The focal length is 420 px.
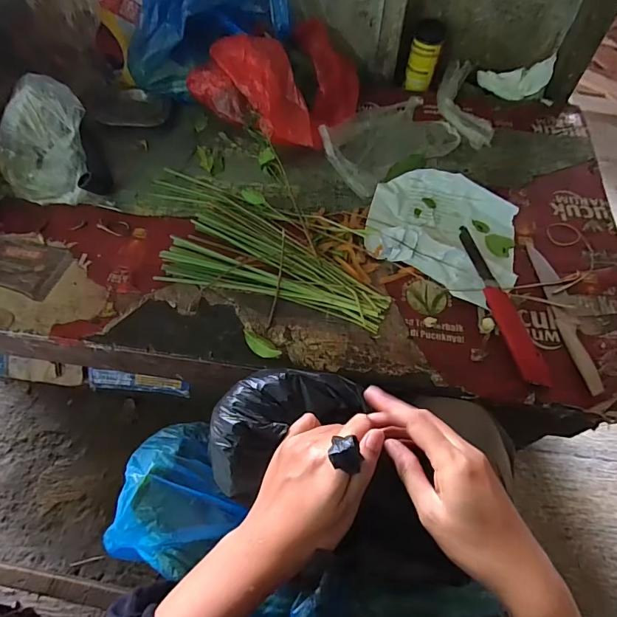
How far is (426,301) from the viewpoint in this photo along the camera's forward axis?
55.4cm

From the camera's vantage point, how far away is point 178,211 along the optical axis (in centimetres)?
62.3

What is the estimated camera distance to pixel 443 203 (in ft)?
2.096

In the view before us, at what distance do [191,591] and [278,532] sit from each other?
77 mm

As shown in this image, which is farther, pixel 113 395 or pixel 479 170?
pixel 113 395

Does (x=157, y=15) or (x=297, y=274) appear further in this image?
(x=157, y=15)

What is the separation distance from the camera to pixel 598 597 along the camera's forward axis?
0.919 m

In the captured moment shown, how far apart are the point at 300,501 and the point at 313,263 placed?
32.8 cm

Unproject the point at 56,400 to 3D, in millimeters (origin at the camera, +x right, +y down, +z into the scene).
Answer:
(-682, 249, 1132)

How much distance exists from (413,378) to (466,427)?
7.9cm

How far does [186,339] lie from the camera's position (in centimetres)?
52.1

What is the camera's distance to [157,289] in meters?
0.559

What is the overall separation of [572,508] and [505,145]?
87.4 cm

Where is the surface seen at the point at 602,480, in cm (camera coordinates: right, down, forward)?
(72.8, 42.5, 103.6)

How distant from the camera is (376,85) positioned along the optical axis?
2.721ft

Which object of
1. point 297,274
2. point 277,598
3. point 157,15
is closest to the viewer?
point 277,598

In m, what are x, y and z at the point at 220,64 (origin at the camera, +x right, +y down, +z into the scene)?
(-0.138, -0.381, 0.653)

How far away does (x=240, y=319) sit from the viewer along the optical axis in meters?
0.535

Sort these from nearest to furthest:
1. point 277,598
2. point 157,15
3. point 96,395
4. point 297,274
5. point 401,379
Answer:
1. point 277,598
2. point 401,379
3. point 297,274
4. point 157,15
5. point 96,395

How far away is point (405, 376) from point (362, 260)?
0.559 ft

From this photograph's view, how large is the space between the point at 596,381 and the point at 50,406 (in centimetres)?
123.4

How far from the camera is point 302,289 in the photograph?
553 millimetres
